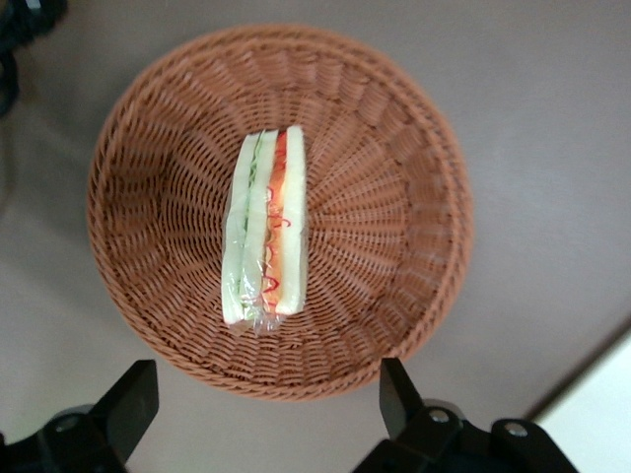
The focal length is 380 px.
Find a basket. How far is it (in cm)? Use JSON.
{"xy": [388, 201], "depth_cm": 32.0}
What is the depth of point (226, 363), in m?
0.34
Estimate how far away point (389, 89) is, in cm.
26.2
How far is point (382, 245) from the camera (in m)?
0.33
